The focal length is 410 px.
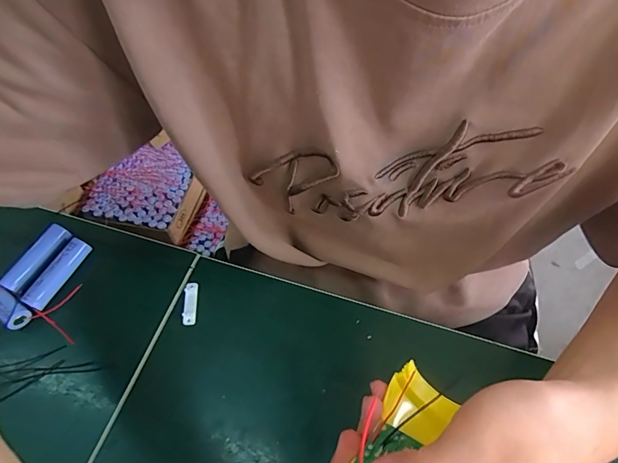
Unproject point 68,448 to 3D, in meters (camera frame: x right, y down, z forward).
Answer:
(-0.173, 0.156, 0.303)

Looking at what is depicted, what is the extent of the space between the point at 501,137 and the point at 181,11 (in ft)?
0.602

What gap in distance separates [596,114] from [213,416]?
31.6 centimetres

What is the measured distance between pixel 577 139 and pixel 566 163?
1.7 centimetres

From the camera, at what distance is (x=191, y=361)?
33.3cm

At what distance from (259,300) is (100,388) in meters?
0.137

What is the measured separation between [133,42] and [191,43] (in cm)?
3.0

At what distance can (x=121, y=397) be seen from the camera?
0.322 m

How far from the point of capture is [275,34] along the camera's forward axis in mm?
200

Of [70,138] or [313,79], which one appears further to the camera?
[70,138]

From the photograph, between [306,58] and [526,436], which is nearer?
[526,436]

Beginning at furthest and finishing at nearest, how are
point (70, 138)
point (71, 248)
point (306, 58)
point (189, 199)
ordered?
point (189, 199) → point (71, 248) → point (70, 138) → point (306, 58)

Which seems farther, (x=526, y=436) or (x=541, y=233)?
(x=541, y=233)

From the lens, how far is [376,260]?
0.353 meters

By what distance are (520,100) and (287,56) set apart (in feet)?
0.415

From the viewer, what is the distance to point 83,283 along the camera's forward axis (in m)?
0.370

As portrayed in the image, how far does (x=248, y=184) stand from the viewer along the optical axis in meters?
0.314

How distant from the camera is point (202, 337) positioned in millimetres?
344

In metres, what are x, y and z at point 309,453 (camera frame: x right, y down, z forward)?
(0.001, 0.163, 0.300)

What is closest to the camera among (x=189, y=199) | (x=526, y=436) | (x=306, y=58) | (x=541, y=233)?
(x=526, y=436)

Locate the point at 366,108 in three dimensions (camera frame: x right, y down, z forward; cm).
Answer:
(3.3, -7.0, 22.9)

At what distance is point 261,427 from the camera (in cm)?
30.8

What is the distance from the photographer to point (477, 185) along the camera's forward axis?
25.5cm
